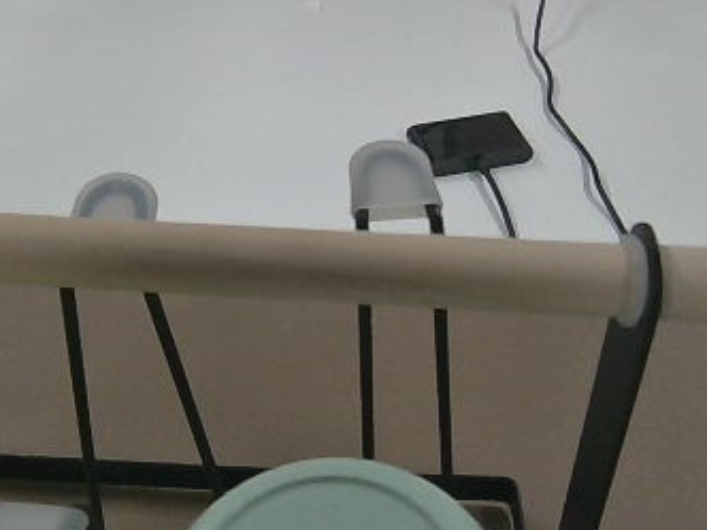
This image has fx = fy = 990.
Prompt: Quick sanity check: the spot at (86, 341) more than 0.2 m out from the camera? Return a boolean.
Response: True

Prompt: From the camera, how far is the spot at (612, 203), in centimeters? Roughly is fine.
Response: Roughly 63 cm.

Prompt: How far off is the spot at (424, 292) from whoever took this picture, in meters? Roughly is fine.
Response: Roughly 0.18 m from the viewpoint.

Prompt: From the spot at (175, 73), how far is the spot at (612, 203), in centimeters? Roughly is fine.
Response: Roughly 33 cm.

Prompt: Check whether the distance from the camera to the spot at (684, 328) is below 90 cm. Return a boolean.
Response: True

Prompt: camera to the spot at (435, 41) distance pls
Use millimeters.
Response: Around 774 mm.

